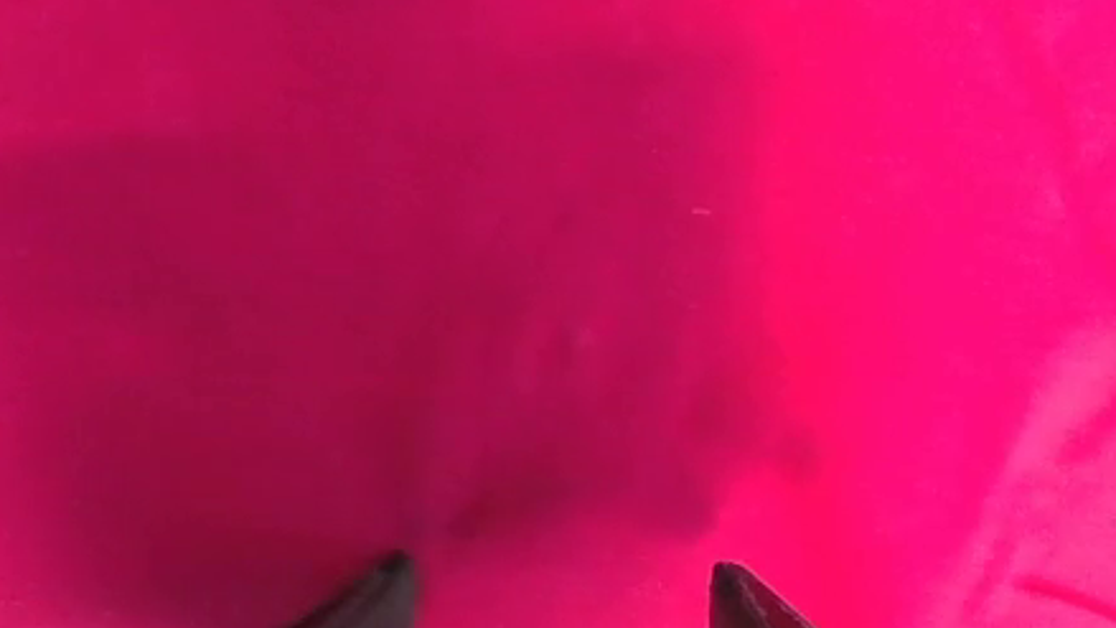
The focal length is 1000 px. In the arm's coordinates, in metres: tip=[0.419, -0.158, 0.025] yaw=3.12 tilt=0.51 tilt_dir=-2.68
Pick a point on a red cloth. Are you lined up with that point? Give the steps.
Red cloth: pixel (898, 230)
Spot straight below the gripper: (522, 533)
Gap right in the picture ≈ 0.066 m
Gap up in the picture ≈ 0.038 m
Picture right, in the arm's axes = (cos(yaw), sin(yaw)) = (cos(3.12), sin(3.12)) = (-1.000, 0.022)
Picture up, in the arm's axes = (-sin(yaw), cos(yaw)) = (-0.022, -1.000)
Move = gap right × picture right + gap up × picture up = 0.066 × (-1.000, 0.022) + 0.038 × (-0.022, -1.000) = (-0.067, -0.037) m
Target = tip + move = (0.419, -0.158) + (-0.067, -0.037) = (0.352, -0.195) m
Distance to move = √((-0.067)² + (-0.037)²) = 0.077 m
Lined up (within 0.02 m)? 0.077 ≥ 0.02, so no
